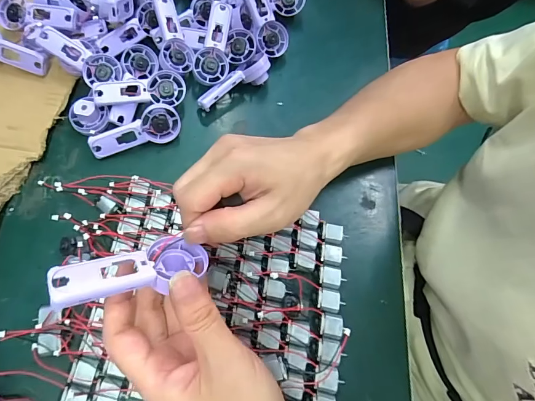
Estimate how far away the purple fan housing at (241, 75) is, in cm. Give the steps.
Endpoints: (200, 108), (270, 61)
Actual size ≈ 9.4 cm
Size in the image = √((270 − 200)² + (108 − 61)²) = 84 px
Focal length ≈ 340 px
Depth = focal length × actual size / size in the image = 340 × 9.4 / 84 = 38.0 cm
